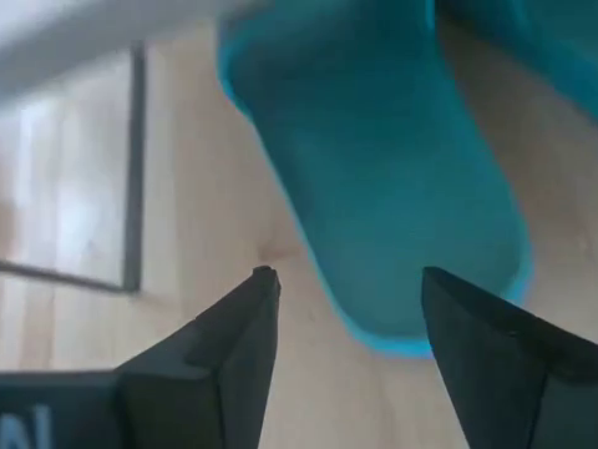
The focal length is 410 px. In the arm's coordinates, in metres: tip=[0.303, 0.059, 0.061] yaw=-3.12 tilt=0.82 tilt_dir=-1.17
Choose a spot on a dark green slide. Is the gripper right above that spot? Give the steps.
Dark green slide: at (338, 81)
Going straight down, the gripper lands at: (403, 328)
Error right in the picture ≈ -0.023 m
Error up in the picture ≈ 0.131 m
Picture right, in the arm's axes = (cos(yaw), sin(yaw)) = (cos(-3.12), sin(-3.12)) = (-1.000, -0.022)
Picture up, in the arm's axes = (-sin(yaw), cos(yaw)) = (0.022, -1.000)
Move = error right × picture right + error up × picture up = -0.023 × (-1.000, -0.022) + 0.131 × (0.022, -1.000) = (0.026, -0.130) m
Goal = tip + move = (0.303, 0.059) + (0.026, -0.130) = (0.329, -0.071) m
Distance to move = √(0.026² + (-0.130)²) = 0.133 m
Lined up (within 0.02 m)? 0.133 ≥ 0.02, so no
